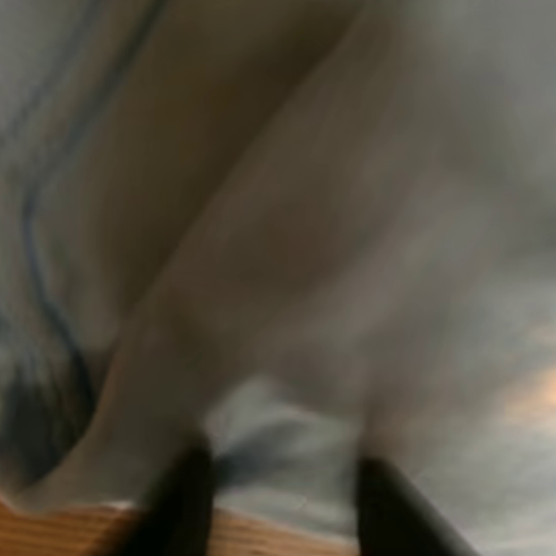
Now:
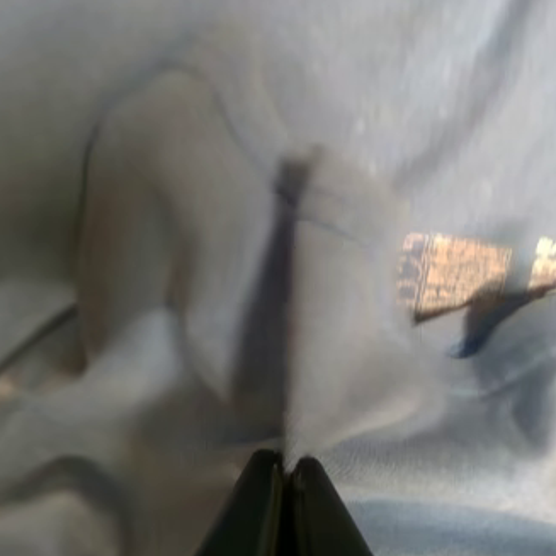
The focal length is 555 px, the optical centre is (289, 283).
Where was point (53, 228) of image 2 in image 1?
out of view
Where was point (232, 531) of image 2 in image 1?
on the gripper
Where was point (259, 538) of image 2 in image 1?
on the gripper
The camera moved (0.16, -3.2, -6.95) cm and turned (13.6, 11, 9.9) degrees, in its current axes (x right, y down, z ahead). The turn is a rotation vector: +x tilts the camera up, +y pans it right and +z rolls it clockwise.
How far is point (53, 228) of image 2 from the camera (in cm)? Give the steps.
In image 1: out of view, so can't triangulate
Estimated depth ≈ 13.2 cm
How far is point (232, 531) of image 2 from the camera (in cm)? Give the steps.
In image 1: it moves with the camera, so can't triangulate
Estimated depth ≈ 6.6 cm
